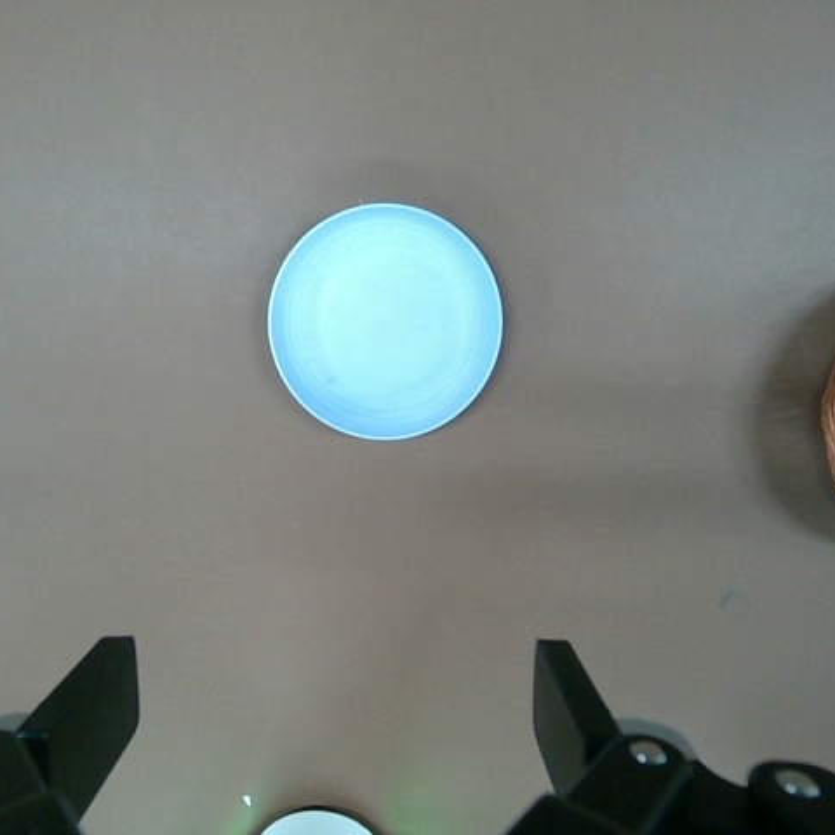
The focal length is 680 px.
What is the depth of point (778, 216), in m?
0.57
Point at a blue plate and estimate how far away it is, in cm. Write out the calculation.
Position in the image: (385, 313)
Opposite edges: (385, 204), (385, 439)
Size in pixels = 439 - 204 = 235 px
True size: about 19.9 cm
Depth = focal length * true size / size in pixels = 680 * 19.9 / 235 = 57.6 cm
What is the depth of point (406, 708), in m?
0.67
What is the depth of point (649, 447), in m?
0.61
